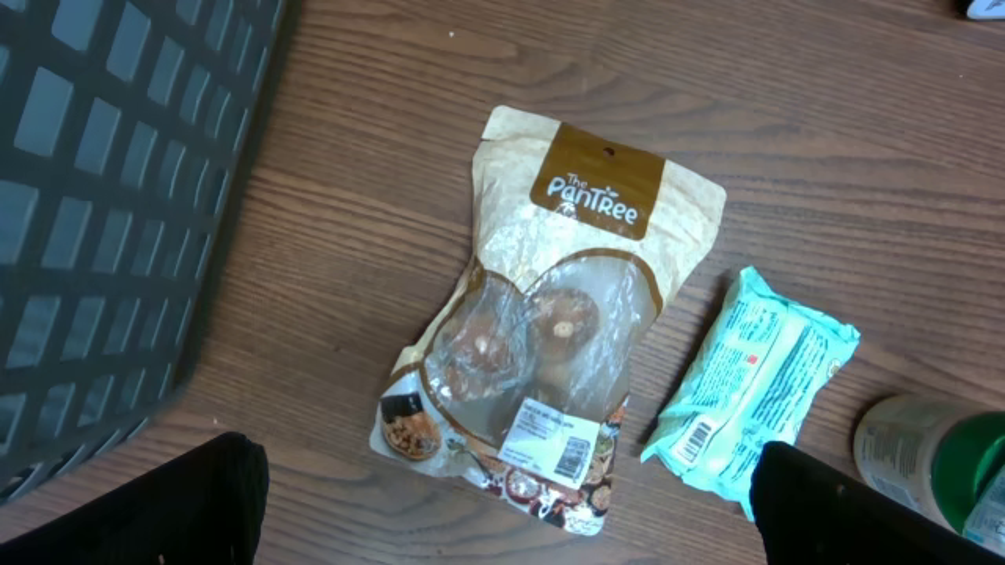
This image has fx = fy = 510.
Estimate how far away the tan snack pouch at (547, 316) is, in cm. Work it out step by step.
Actual span ≈ 21.9 cm
Opposite edges: (480, 487), (616, 143)
Span in the image = √((616 − 480)² + (487 − 143)²) = 370 px
Depth = focal length × actual span / span in the image = 510 × 21.9 / 370 = 30.2 cm
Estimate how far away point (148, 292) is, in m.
0.231
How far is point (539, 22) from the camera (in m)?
0.328
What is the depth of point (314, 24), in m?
0.330
